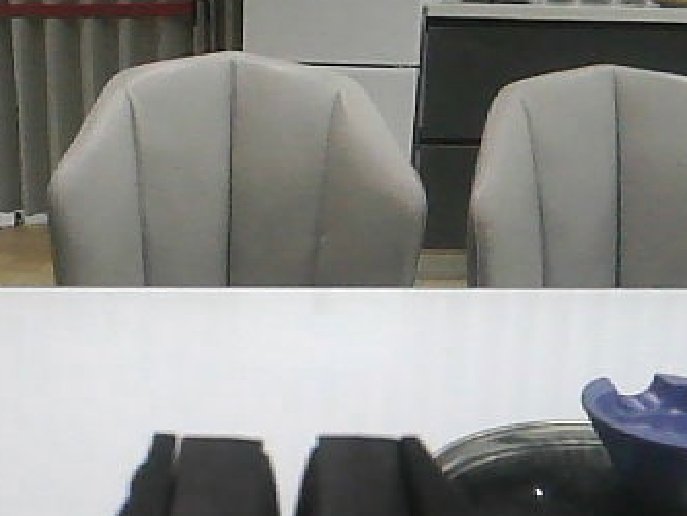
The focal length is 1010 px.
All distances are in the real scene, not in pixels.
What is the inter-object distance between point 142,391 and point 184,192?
2.283 ft

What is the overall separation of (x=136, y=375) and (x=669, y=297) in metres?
0.505

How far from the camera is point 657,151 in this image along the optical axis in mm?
1409

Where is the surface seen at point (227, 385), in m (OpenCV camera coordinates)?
(-0.081, 0.088, 0.694)

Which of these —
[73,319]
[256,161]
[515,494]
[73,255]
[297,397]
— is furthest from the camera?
[256,161]

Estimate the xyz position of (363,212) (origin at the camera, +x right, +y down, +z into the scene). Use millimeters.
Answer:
(25, -59, 1317)

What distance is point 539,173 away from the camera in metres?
1.371

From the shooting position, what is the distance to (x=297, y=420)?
0.647m

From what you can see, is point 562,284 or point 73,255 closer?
point 73,255

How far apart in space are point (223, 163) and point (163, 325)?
598 millimetres

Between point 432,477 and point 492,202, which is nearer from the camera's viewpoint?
point 432,477

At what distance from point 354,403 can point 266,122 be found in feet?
2.486

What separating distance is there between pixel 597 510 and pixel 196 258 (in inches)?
40.29

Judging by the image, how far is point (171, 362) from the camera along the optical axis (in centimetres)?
72.9

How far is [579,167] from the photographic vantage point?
54.91 inches

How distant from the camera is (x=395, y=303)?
890mm

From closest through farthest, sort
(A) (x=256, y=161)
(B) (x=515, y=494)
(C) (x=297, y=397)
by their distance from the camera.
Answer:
(B) (x=515, y=494)
(C) (x=297, y=397)
(A) (x=256, y=161)

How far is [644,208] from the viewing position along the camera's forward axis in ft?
4.628

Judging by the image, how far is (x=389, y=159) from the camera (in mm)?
1319

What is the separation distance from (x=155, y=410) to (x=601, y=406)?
370mm

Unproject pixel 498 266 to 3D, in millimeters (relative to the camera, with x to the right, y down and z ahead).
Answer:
(196, 11, 1293)

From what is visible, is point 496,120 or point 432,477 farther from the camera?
point 496,120

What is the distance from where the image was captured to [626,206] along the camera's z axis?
1.417 metres
